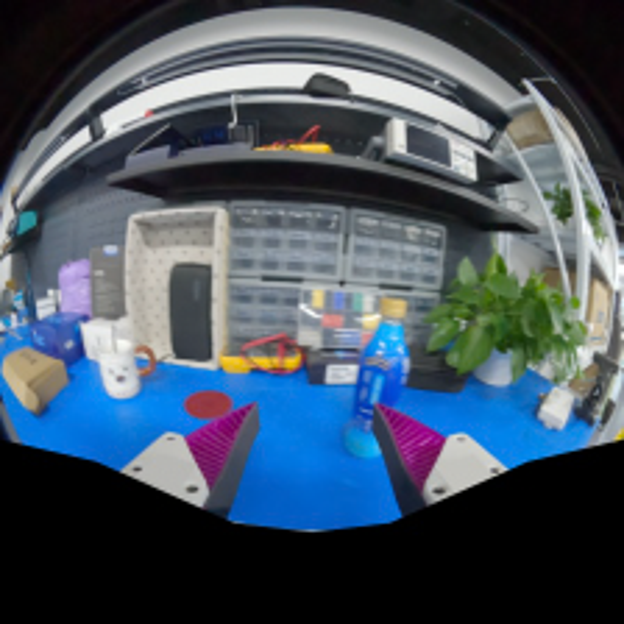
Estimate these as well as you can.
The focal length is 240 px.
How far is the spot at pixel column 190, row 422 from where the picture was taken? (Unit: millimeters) 316 mm
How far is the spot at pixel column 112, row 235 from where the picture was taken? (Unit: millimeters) 629 mm
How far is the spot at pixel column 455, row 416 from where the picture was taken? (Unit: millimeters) 360 mm
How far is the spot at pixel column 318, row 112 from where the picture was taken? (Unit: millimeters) 468 mm
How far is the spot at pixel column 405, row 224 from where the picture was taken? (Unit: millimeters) 545 mm
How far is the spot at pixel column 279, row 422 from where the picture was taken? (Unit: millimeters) 354 mm
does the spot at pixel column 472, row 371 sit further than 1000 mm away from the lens no
